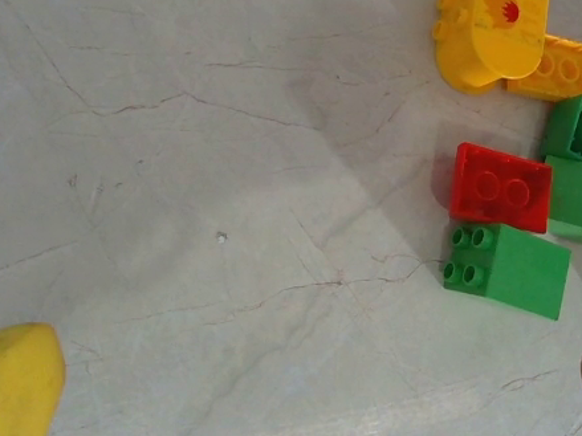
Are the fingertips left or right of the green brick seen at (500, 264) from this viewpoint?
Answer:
left
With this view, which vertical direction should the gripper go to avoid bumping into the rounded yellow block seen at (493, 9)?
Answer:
down
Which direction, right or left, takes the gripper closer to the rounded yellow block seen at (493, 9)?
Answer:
right
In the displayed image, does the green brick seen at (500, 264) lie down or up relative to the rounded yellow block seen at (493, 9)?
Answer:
down
